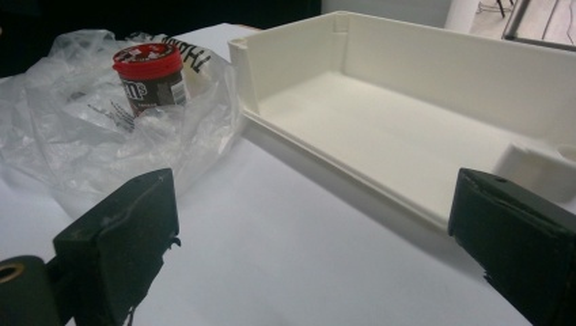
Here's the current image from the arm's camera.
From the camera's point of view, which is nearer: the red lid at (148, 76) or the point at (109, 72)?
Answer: the red lid at (148, 76)
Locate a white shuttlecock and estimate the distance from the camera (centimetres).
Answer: not in view
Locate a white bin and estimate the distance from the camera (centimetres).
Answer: (408, 129), 31.1 cm
